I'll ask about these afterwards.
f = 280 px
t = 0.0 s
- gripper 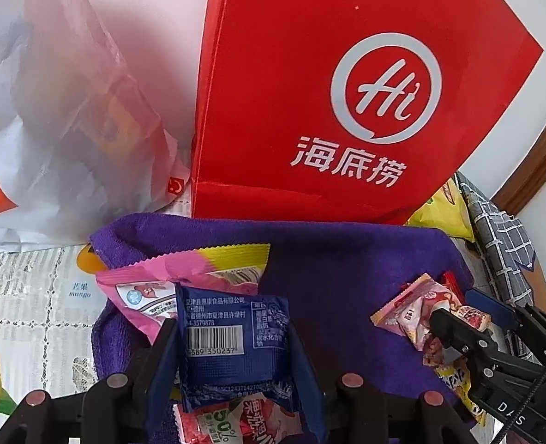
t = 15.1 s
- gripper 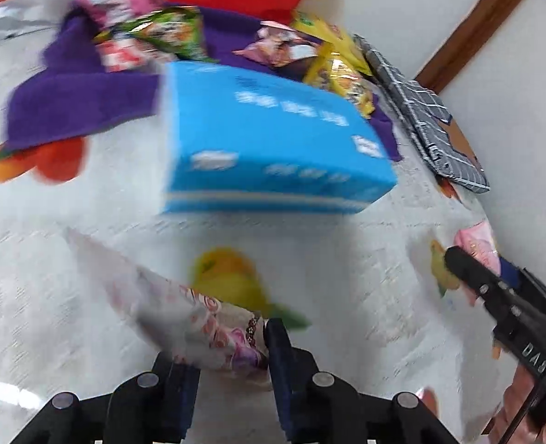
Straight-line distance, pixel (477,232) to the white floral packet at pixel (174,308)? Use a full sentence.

Pixel (477,232) and the white floral packet at pixel (174,308) are 0.200 m apart.

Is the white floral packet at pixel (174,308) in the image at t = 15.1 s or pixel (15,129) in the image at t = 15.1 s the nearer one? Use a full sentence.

Between the white floral packet at pixel (174,308) in the image at t = 15.1 s and pixel (15,129) in the image at t = 15.1 s, the one that comes first in depth is the white floral packet at pixel (174,308) in the image at t = 15.1 s.

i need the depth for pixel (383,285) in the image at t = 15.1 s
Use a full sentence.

Pixel (383,285) in the image at t = 15.1 s is at a depth of 0.207 m.

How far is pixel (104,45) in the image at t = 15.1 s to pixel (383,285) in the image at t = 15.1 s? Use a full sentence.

Between pixel (104,45) in the image at t = 15.1 s and pixel (383,285) in the image at t = 15.1 s, the distance is 0.303 m.

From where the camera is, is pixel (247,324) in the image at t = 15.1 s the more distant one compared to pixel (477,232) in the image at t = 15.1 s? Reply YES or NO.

NO

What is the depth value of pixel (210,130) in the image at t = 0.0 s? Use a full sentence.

The camera is separated from pixel (210,130) in the image at t = 0.0 s by 0.168 m.

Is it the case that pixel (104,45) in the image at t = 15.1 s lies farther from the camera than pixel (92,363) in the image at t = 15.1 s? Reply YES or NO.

YES

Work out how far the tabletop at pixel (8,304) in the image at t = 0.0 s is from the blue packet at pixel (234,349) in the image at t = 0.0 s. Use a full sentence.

A string stretched from the tabletop at pixel (8,304) in the image at t = 0.0 s to the blue packet at pixel (234,349) in the image at t = 0.0 s would measure 0.189 m.

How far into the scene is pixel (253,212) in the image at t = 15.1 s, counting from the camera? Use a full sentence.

Looking through the camera, pixel (253,212) in the image at t = 15.1 s is about 0.186 m away.

